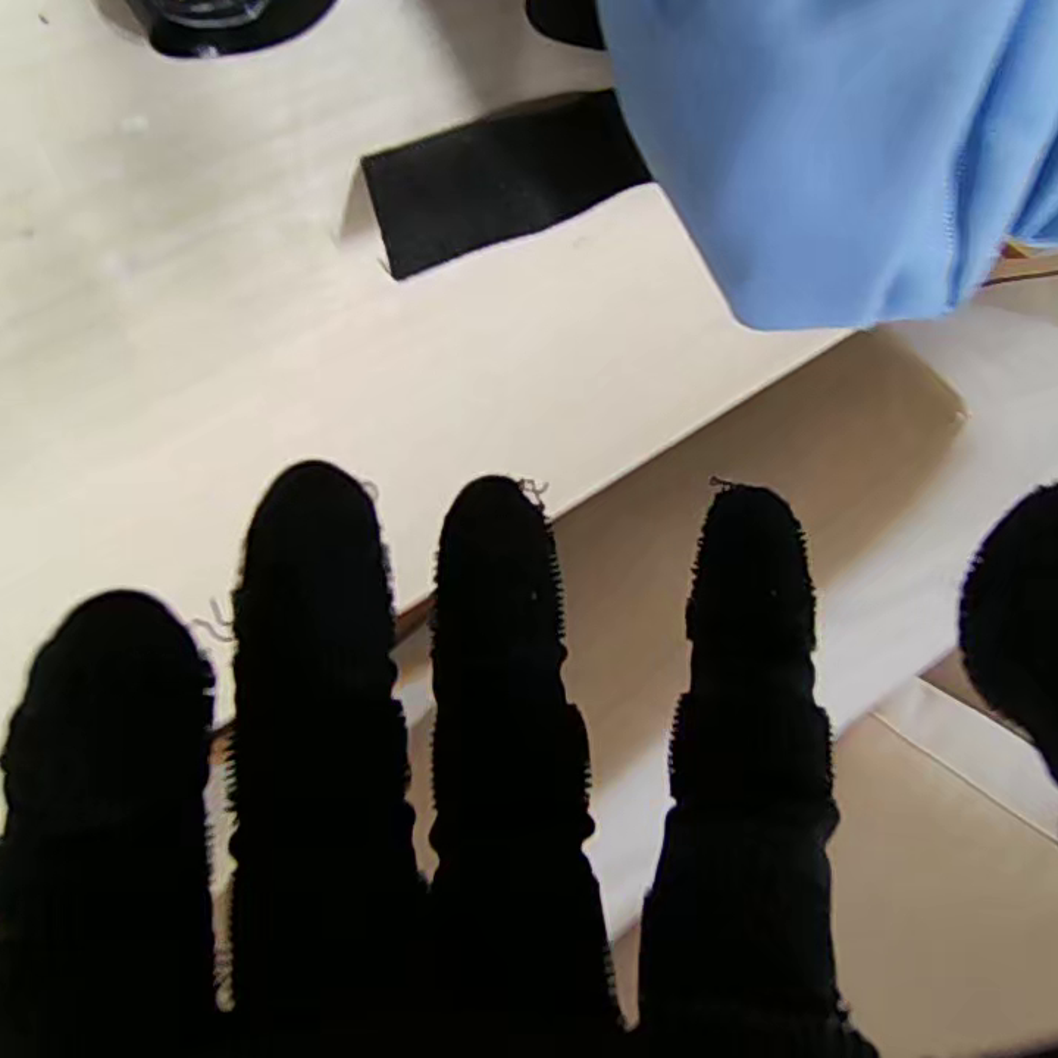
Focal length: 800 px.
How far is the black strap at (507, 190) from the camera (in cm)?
16.9
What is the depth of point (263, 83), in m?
0.137
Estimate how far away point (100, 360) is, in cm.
16.1
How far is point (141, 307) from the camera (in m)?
0.157
